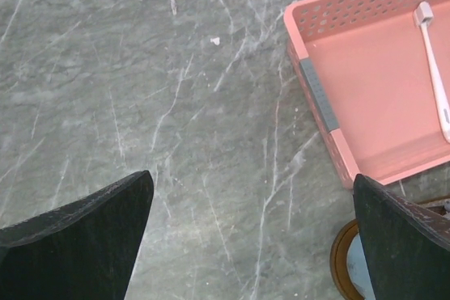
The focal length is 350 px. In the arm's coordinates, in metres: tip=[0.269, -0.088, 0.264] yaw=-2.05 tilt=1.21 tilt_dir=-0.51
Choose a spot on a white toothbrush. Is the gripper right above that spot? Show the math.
White toothbrush: pixel (422, 12)
Where the gripper would land: (244, 226)
Gap right in the picture ≈ 0.221 m
Gap up in the picture ≈ 0.268 m
Picture right, in the arm's axes = (cos(yaw), sin(yaw)) = (cos(-2.05), sin(-2.05)) = (-0.461, -0.887)
Picture up, in the arm's axes = (-sin(yaw), cos(yaw)) = (0.887, -0.461)
Move = gap right × picture right + gap up × picture up = 0.221 × (-0.461, -0.887) + 0.268 × (0.887, -0.461) = (0.136, -0.320) m
Target = tip + move = (0.269, -0.088) + (0.136, -0.320) = (0.405, -0.408) m
Length of the move = √(0.136² + (-0.320)²) = 0.348 m
Lined up (within 0.02 m)? 0.348 ≥ 0.02, so no
